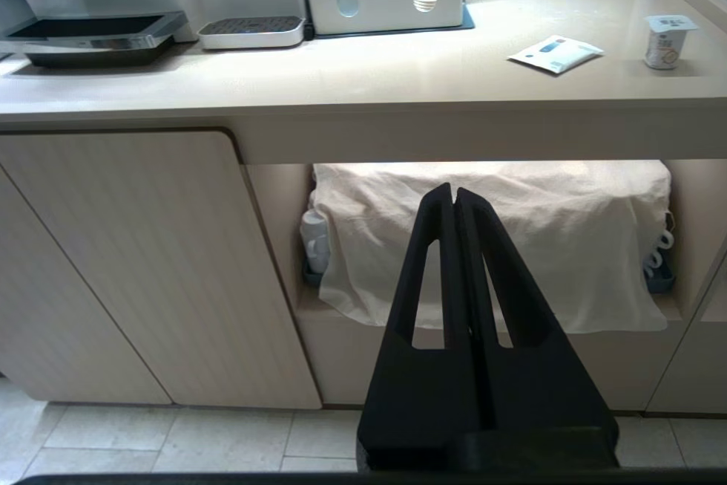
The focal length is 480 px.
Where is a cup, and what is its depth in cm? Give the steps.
Pixel: (665, 41)
Endpoints: (669, 69), (672, 15)
Size in the image = √((672 − 669)² + (69 − 15)²) = 54 px
Physical size ≈ 7.6 cm
Depth = focal length × physical size ÷ size in the image = 480 × 7.6 ÷ 54 = 67.6 cm
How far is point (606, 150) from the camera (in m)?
0.703
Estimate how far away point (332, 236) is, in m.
0.991
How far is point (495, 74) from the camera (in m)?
0.729
